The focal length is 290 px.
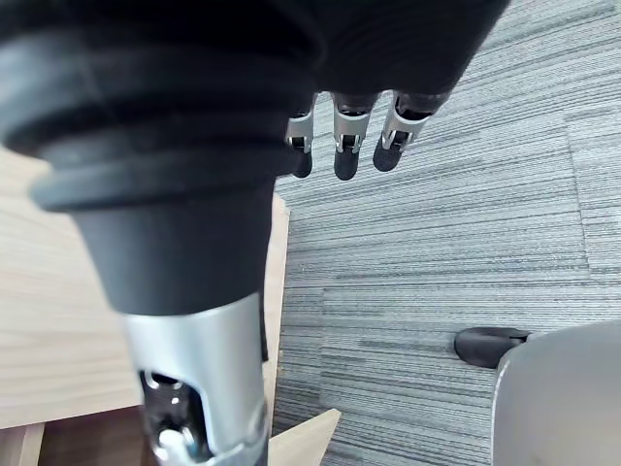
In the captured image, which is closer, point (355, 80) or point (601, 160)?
point (355, 80)

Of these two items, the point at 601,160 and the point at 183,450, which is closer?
the point at 183,450

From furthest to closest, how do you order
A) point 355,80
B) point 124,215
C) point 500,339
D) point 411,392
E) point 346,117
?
point 411,392 → point 500,339 → point 346,117 → point 355,80 → point 124,215

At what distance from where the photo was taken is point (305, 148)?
0.157 m

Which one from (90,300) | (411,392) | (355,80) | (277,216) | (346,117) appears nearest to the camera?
(355,80)

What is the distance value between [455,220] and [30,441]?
2.403ft

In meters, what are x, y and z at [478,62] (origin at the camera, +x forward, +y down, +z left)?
(0.640, -0.405, -0.392)

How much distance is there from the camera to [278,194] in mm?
853

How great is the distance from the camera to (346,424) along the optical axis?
2.000 ft

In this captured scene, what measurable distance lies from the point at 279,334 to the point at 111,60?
2.444 ft

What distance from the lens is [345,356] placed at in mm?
645

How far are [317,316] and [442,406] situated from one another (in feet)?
0.999

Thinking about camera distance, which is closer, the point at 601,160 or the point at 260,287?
the point at 260,287

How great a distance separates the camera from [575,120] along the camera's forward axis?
52.2 centimetres

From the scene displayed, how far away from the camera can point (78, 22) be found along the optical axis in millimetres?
39

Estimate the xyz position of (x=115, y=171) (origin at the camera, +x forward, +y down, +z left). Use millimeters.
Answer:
(48, -12, 31)

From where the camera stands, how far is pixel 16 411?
0.940 ft

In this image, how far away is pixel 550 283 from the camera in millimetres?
487

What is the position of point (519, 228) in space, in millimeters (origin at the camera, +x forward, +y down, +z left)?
(530, -31, -396)

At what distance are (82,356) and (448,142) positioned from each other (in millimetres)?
739

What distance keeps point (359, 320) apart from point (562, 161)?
485mm

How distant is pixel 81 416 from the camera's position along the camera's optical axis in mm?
373

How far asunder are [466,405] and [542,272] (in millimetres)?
266
